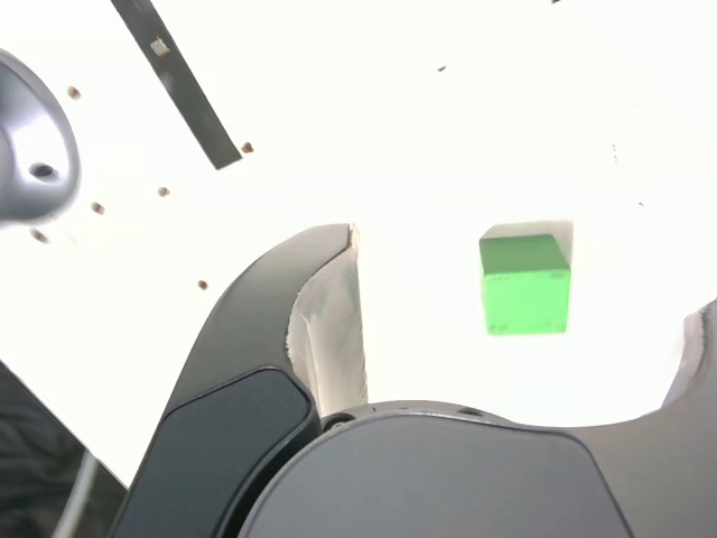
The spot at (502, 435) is 7.5 inches above the work surface.
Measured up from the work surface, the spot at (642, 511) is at 7.8 inches.
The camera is 9.1 inches above the work surface.
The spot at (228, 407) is 7.4 inches above the work surface.
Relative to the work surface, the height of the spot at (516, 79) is 0.0 inches.
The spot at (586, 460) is 7.6 inches above the work surface.
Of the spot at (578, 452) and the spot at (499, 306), the spot at (578, 452) is higher.
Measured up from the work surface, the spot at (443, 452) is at 7.6 inches.
